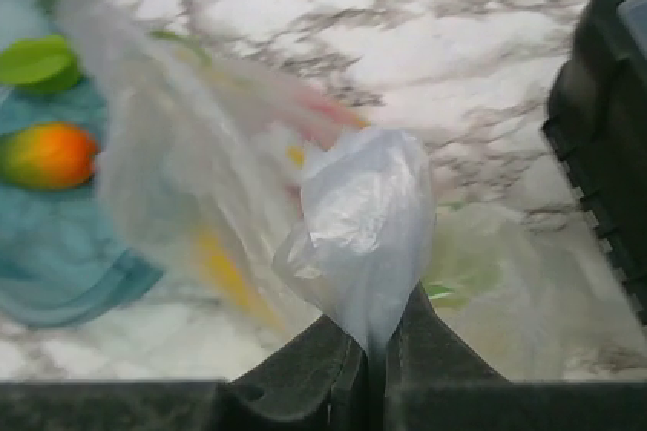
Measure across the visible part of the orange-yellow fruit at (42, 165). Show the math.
Physical span ~ 5.9 cm
Edge pixels: (42, 125), (42, 189)
Span in the image = 189 - 125 = 64 px
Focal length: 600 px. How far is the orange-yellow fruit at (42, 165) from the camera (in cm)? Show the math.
Distance = focal length * physical span / span in the image = 600 * 5.9 / 64 = 55.3 cm
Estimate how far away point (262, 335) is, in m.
0.497
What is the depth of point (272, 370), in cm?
8.4
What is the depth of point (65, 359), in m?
0.529
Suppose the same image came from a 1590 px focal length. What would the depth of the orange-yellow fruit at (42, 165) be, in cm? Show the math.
Distance = focal length * physical span / span in the image = 1590 * 5.9 / 64 = 146.6 cm
